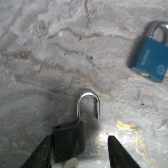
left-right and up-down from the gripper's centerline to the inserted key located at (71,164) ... Left 8 mm; down 26 mm
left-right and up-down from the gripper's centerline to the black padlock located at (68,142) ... Left 10 mm; up 3 mm
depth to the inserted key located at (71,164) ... 103 mm
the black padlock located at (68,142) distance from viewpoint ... 93 mm
